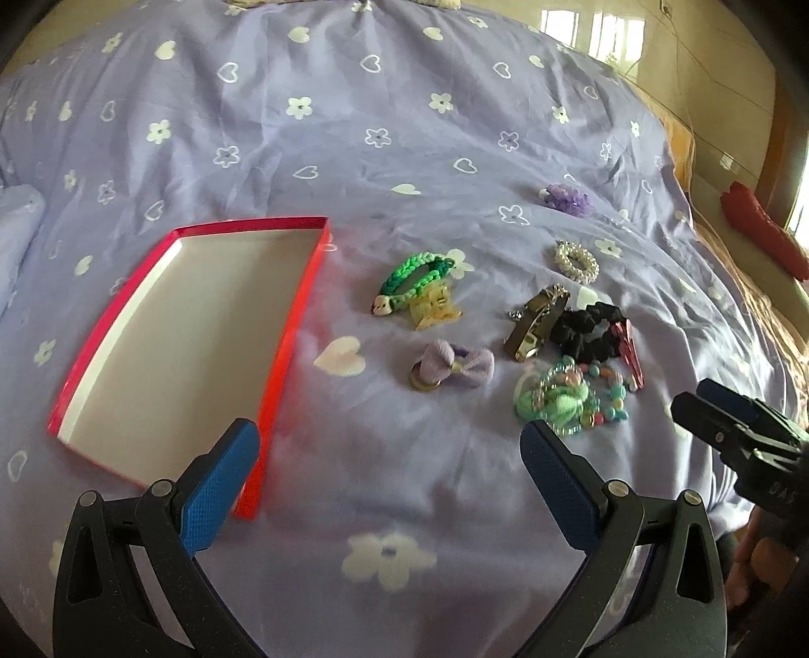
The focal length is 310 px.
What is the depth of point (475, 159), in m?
0.45
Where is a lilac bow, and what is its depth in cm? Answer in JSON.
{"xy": [442, 359], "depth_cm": 20.3}
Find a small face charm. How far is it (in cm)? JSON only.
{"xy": [380, 307], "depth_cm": 24.5}
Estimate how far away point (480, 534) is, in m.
0.13
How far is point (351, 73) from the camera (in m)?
0.39
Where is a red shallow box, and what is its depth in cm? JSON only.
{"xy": [189, 350], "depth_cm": 22.3}
